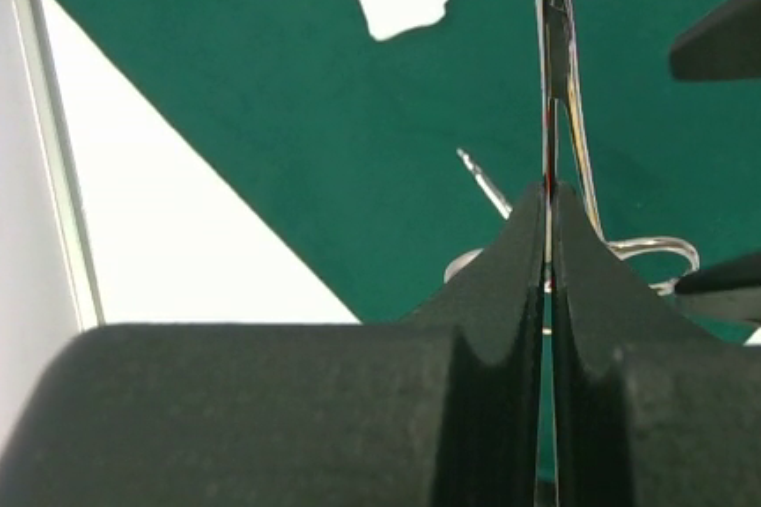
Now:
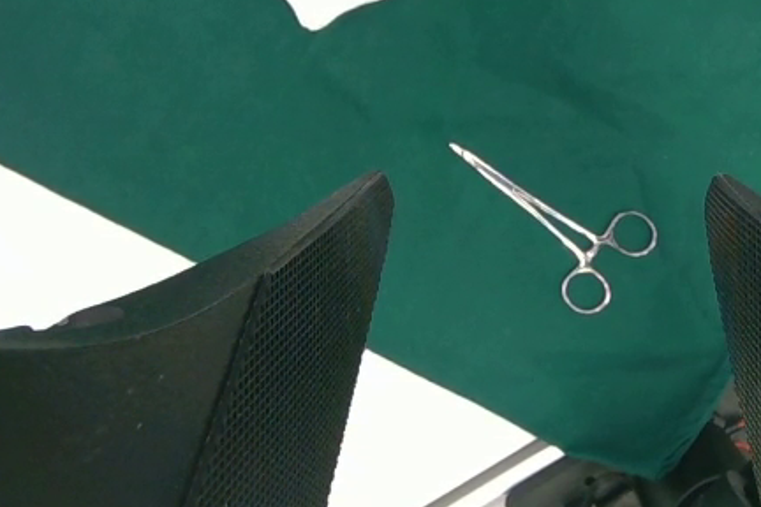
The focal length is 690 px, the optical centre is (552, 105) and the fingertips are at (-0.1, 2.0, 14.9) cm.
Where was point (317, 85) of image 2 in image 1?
[371, 80]
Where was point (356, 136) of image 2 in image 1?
[389, 126]
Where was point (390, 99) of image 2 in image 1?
[421, 103]
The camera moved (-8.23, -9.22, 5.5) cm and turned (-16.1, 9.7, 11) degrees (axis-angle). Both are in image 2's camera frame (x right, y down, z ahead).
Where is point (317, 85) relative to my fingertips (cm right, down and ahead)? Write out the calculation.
Match in image 1: (371, 80)
Lens distortion: small
Without the rotation = (371, 80) rotated by (16.1, -9.7, -11) degrees = (206, -77)
Parallax in y = -77 - 85 = -162 px
Pixels from centre = -77 - 105 = -182 px
Depth = (focal length · move down - pixels from centre · move ahead) / parallax = (690 · (-9.22) - (-182) · 5.5) / (-162) = (-6361.8 - (-1001)) / (-162) = -5360.8 / (-162) = 33.1 cm
Right of the camera = (x - centre x) · depth / focal length = (317 - 552) · 33.1 / 690 = -11.3 cm
Down from the camera = (y - centre y) · depth / focal length = (85 - 105) · 33.1 / 690 = -1.0 cm
Offset = (right, down, depth) - fingertips = (-11.3, -1.0, 33.1) - (-0.1, 2.0, 14.9) = (-11.2, -3.0, 18.2) cm
Between the fingers? no
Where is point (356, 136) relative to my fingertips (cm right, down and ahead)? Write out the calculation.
Match in image 1: (389, 126)
Lens distortion: small
Without the rotation = (389, 126) rotated by (16.1, -9.7, -11) degrees = (241, -29)
Parallax in y = -29 - 136 = -165 px
Pixels from centre = -29 - 105 = -134 px
Depth = (focal length · move down - pixels from centre · move ahead) / parallax = (690 · (-9.22) - (-134) · 5.5) / (-165) = (-6361.8 - (-737)) / (-165) = -5624.8 / (-165) = 34.1 cm
Right of the camera = (x - centre x) · depth / focal length = (356 - 552) · 34.1 / 690 = -9.7 cm
Down from the camera = (y - centre y) · depth / focal length = (136 - 105) · 34.1 / 690 = 1.5 cm
Offset = (right, down, depth) - fingertips = (-9.7, 1.5, 34.1) - (-0.1, 2.0, 14.9) = (-9.6, -0.5, 19.2) cm
Between the fingers? no
